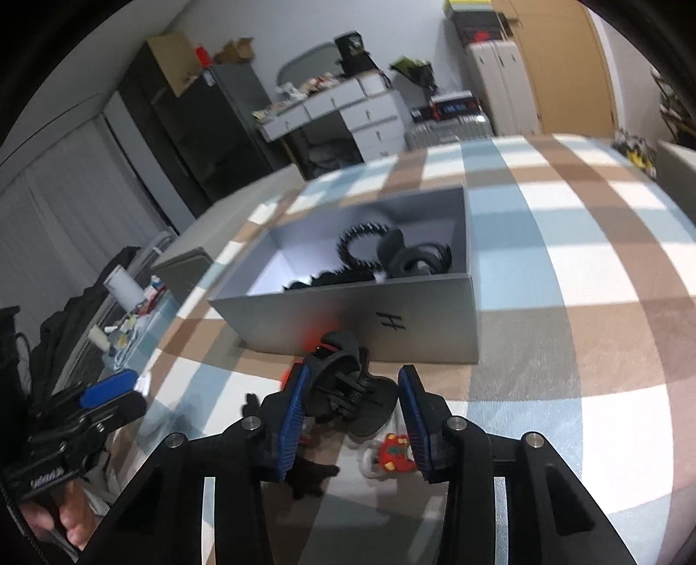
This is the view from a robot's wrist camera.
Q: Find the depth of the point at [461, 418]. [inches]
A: approx. 3.0 inches
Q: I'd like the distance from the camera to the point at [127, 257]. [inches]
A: approx. 65.4 inches
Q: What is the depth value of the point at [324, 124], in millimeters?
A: approx. 1791 millimeters
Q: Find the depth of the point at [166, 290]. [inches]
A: approx. 32.7 inches
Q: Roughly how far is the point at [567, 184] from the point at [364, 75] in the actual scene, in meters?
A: approx. 1.542 meters
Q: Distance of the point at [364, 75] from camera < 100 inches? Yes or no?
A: yes
